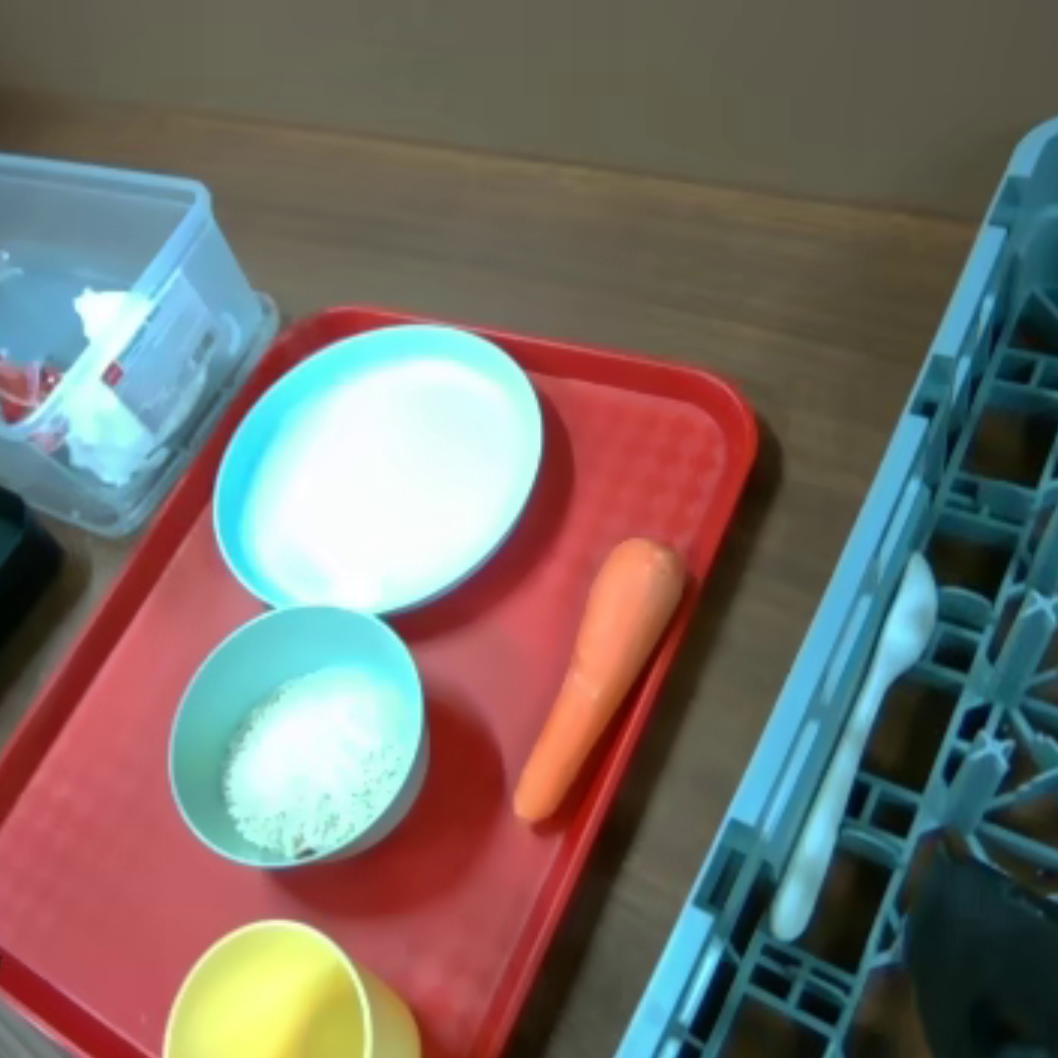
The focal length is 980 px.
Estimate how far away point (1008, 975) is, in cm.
7.9
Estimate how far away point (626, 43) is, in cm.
51.9
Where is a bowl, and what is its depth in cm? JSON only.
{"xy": [305, 641], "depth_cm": 45.8}
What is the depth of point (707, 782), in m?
0.399
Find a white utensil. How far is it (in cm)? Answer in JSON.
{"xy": [912, 614], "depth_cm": 36.8}
